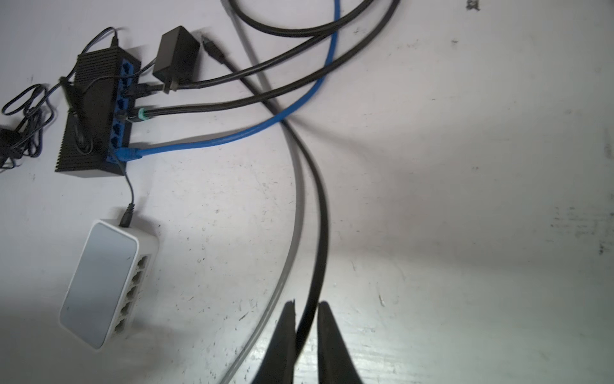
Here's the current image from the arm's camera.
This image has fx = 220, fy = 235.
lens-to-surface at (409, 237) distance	17.4 centimeters.
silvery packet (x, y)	Can't see any silvery packet.
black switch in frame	Yep.
